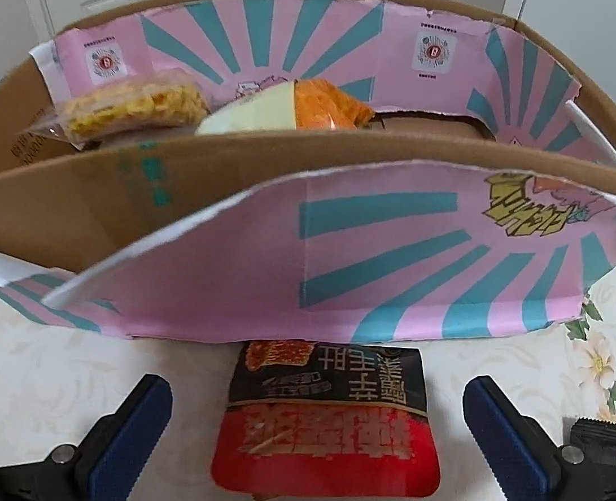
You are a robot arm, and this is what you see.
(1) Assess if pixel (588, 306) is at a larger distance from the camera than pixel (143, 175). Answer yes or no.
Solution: Yes
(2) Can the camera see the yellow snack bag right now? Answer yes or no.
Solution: Yes
